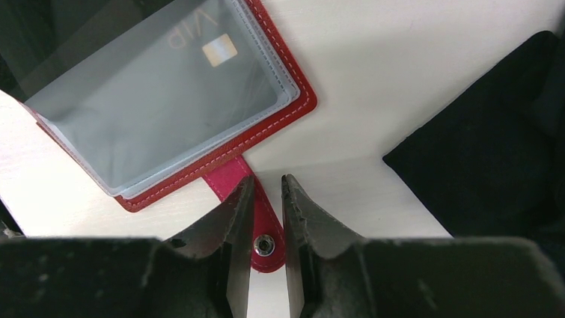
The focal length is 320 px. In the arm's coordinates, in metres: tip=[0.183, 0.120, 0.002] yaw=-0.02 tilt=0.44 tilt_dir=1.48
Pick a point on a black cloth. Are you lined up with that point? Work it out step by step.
Black cloth: pixel (491, 164)
Spot straight below the gripper: (267, 178)
Error right in the image ≈ 0.098 m
Error up in the image ≈ 0.010 m
Image right, in the arm's axes = (cos(yaw), sin(yaw)) = (cos(-0.02), sin(-0.02)) = (1.000, -0.020)
Image up, in the arm's axes = (-sin(yaw), cos(yaw)) = (0.020, 1.000)
Move = error right × image right + error up × image up = 0.098 × (1.000, -0.020) + 0.010 × (0.020, 1.000) = (0.098, 0.008) m
New position = tip + move = (0.183, 0.120) + (0.098, 0.008) = (0.281, 0.128) m
Distance to move = √(0.098² + 0.008²) = 0.098 m
Lined up (within 0.02 m)? 0.098 ≥ 0.02, so no
